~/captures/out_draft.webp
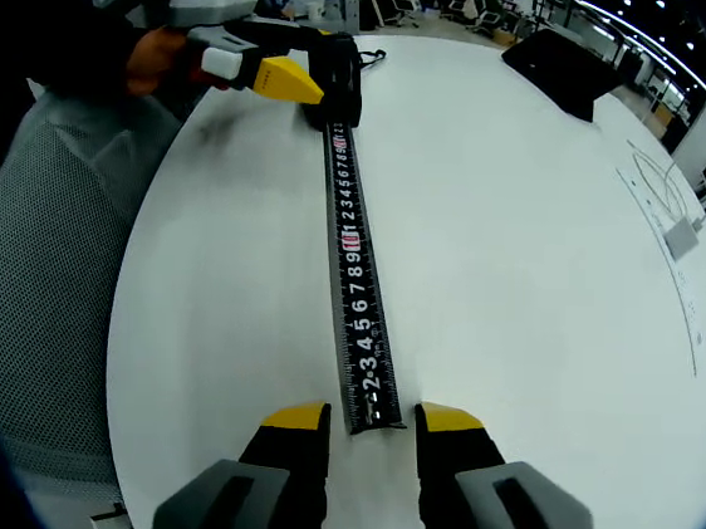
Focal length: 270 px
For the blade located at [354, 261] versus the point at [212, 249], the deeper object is the point at [212, 249].
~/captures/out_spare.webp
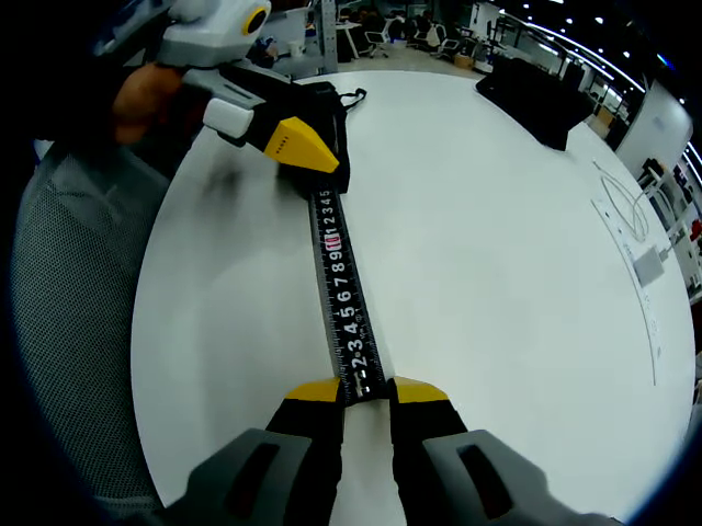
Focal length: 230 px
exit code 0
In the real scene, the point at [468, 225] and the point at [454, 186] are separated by 5 centimeters, point to point.
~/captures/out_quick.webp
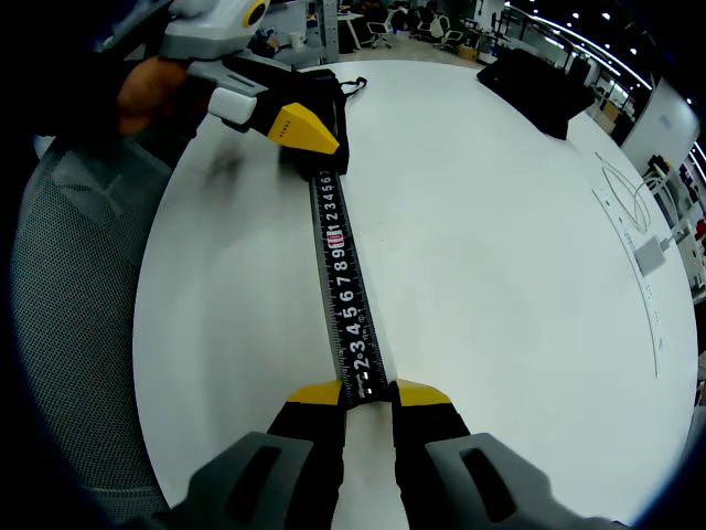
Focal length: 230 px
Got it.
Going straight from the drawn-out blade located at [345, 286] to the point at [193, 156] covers 29 centimeters.
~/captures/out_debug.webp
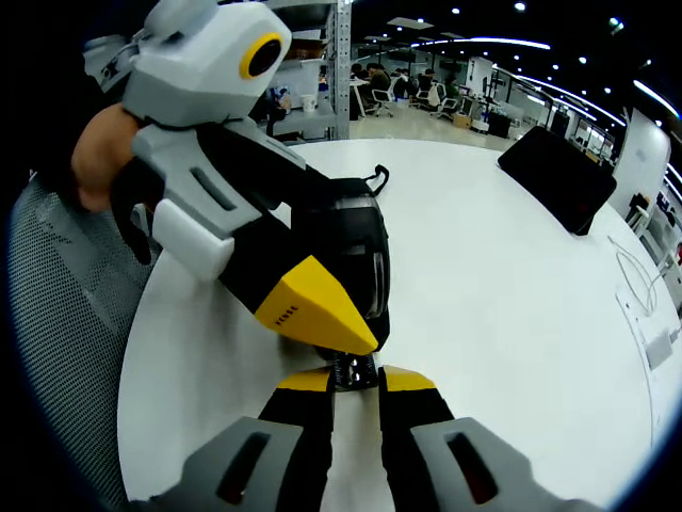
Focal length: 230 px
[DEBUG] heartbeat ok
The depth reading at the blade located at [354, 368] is 11 centimeters.
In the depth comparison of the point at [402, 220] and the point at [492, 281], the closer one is the point at [492, 281].
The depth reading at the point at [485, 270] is 18 centimeters.
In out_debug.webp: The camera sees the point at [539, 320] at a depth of 14 centimeters.
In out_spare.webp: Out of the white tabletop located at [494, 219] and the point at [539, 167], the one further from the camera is the point at [539, 167].
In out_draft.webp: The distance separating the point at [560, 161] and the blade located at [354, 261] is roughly 25 centimeters.
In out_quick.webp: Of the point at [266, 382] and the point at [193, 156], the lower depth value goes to the point at [266, 382].
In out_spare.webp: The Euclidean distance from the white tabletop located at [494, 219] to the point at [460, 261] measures 6 centimeters.
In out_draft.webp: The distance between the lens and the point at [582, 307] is 14 centimeters.
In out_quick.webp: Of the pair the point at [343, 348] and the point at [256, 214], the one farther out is the point at [256, 214].
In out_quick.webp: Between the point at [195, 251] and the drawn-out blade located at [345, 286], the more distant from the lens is the point at [195, 251].
